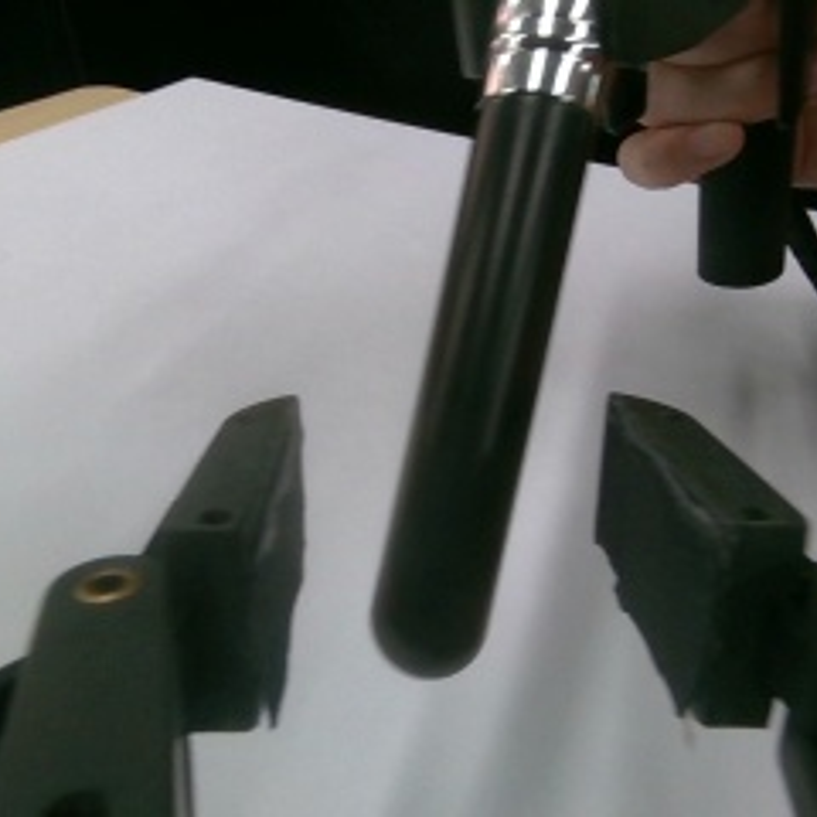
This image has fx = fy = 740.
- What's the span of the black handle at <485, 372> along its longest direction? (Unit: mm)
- ~76 millimetres
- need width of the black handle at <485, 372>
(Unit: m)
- ~0.015 metres
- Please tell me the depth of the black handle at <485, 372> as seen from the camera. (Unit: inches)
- ~3.7 inches
